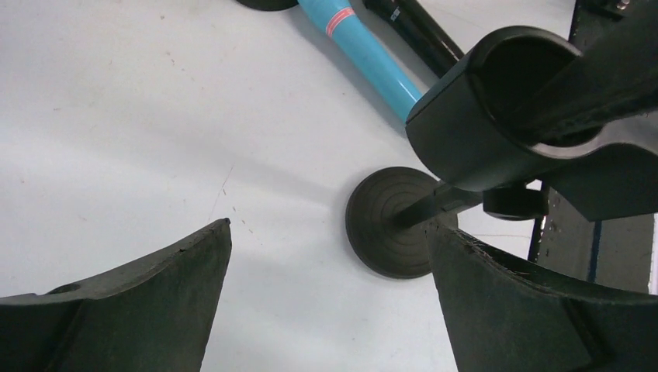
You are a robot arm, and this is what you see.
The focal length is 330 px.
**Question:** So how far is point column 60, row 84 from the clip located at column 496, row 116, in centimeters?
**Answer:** 41

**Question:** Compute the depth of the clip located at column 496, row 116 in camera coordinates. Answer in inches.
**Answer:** 4

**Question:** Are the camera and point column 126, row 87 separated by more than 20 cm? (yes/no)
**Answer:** Yes

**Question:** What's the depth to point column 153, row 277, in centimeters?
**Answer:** 8

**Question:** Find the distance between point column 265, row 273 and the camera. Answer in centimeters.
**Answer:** 31

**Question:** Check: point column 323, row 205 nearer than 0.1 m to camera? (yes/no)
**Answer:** No

